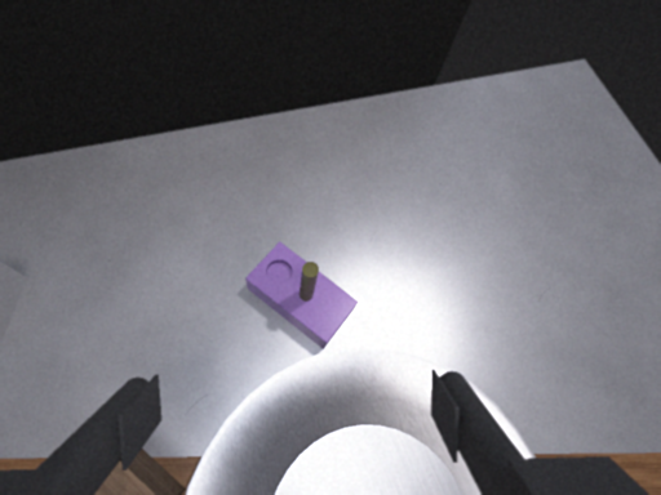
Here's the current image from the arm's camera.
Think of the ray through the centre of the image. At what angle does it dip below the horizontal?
65 degrees
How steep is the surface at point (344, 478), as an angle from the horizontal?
0 degrees
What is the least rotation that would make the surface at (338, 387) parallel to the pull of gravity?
69 degrees
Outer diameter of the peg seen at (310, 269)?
9 mm
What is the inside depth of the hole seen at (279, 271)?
5 mm
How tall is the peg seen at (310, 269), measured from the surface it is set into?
45 mm
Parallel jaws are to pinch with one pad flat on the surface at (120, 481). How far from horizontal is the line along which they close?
90 degrees
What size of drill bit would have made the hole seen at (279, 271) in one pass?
17 mm
